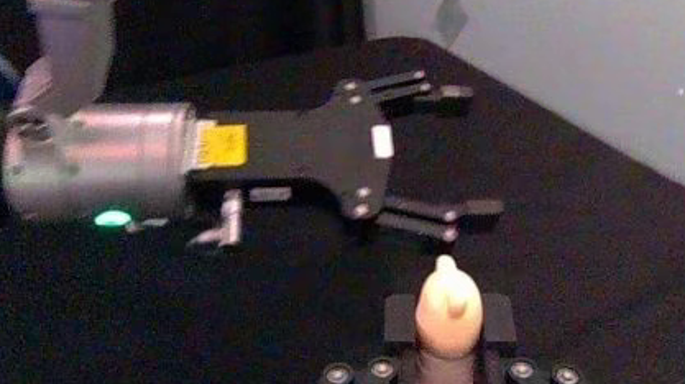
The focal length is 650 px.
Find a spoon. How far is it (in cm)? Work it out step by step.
Pixel: (445, 315)
Edge pixels: (419, 349), (473, 350)
Apparent size = √((473 − 419)² + (350 − 349)²) = 54 px
True size ≈ 1.2 cm
Distance from the camera = focal length × true size / apparent size = 650 × 1.2 / 54 = 14.4 cm
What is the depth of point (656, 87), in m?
0.54
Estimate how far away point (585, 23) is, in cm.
59.2
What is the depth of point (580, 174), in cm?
54.7
